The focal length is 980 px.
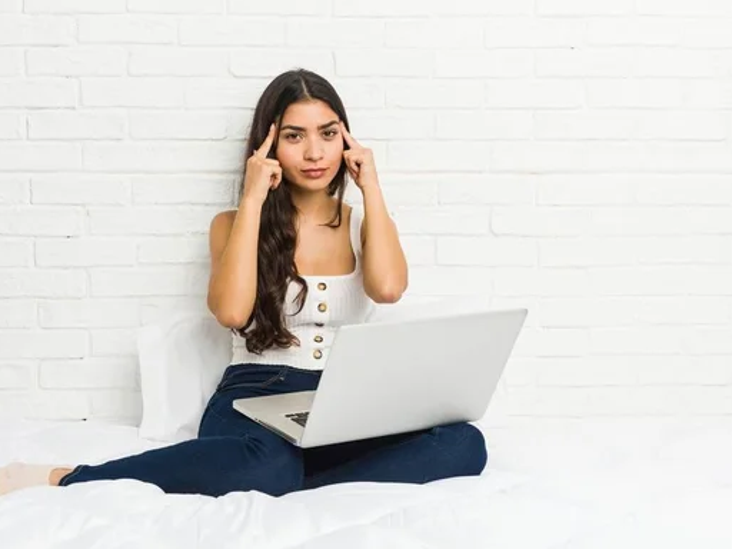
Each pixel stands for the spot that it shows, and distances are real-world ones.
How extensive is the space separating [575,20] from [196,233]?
3.20 feet

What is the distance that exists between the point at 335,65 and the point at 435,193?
0.36 metres

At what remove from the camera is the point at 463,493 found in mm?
1506

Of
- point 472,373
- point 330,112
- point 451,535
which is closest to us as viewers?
point 451,535

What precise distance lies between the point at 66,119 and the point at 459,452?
3.82 feet

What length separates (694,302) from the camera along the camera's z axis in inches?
90.1

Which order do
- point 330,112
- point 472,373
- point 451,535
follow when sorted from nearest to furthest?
point 451,535 < point 472,373 < point 330,112

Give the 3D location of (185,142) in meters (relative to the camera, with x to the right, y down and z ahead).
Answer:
(-0.40, -0.29, 2.19)

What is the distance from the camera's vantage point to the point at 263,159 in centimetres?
197

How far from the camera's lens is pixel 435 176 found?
222cm

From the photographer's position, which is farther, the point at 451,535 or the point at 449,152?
the point at 449,152

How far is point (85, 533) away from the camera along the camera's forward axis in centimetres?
127

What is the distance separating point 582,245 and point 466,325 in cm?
84

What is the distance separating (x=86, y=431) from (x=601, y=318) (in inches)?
46.0

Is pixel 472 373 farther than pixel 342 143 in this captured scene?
No

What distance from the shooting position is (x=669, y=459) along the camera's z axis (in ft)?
5.66

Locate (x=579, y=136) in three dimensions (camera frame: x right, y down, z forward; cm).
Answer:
(49, -31, 223)

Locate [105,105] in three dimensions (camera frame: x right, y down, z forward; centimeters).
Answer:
(-57, -37, 218)

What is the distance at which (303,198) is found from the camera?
2122 mm

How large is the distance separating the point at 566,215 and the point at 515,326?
74 cm

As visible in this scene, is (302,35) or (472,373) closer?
(472,373)

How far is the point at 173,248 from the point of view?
221 centimetres

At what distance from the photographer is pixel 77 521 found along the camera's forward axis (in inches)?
50.7
